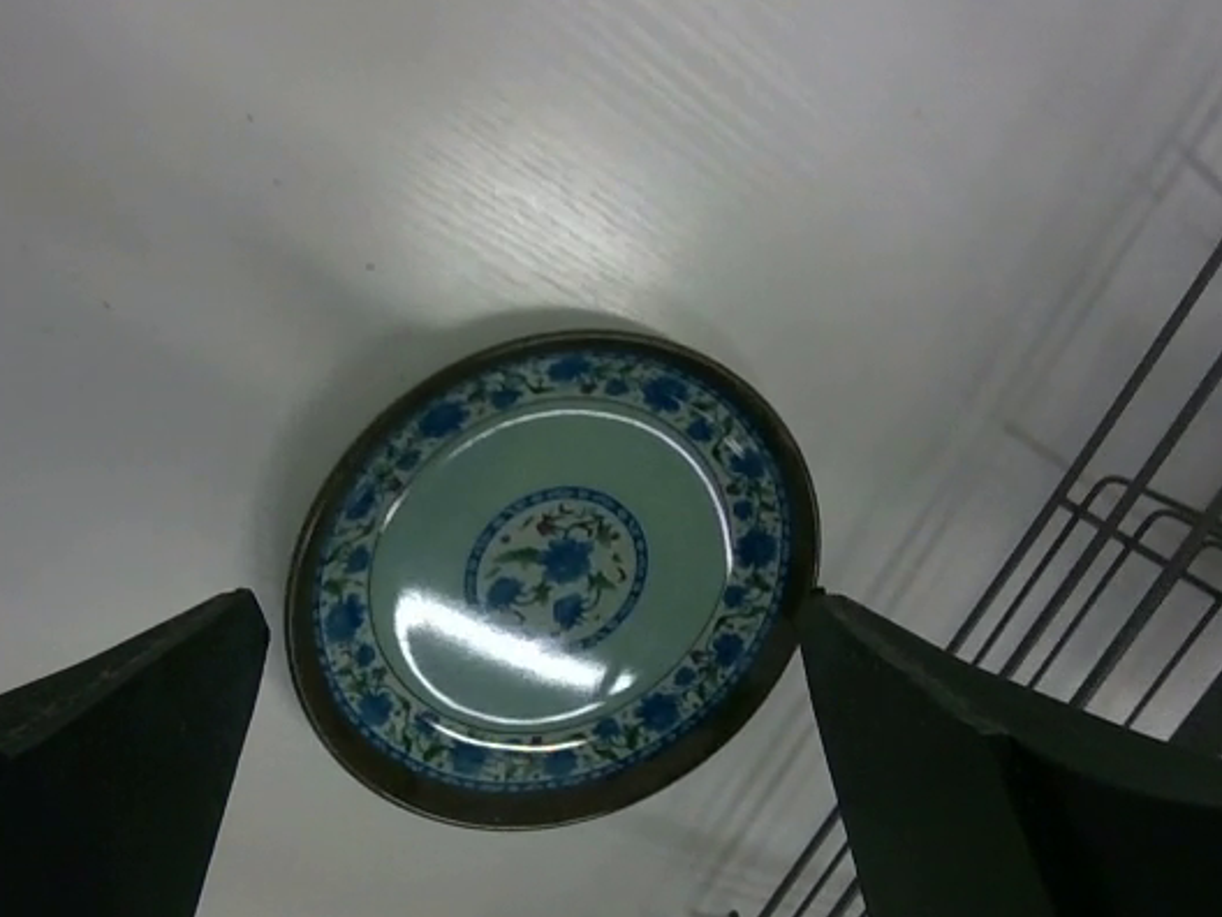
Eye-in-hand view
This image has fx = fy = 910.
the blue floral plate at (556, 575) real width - 0.15 m
